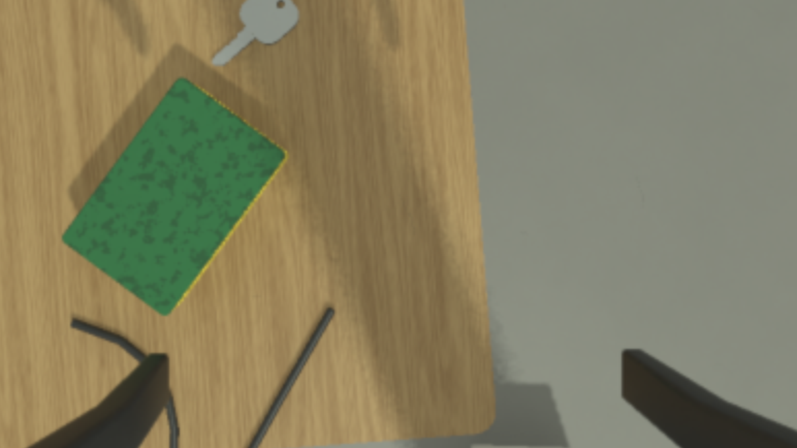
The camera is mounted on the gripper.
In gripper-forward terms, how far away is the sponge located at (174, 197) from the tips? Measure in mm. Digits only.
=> 112
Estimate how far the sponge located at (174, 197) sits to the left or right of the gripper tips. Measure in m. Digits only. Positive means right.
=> -0.081
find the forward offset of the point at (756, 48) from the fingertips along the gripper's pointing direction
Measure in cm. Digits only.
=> 14.5
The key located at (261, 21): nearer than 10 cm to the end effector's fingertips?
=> Nope
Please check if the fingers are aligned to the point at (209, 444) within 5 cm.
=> Nope
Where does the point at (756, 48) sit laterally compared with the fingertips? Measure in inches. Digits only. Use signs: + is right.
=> 7.3
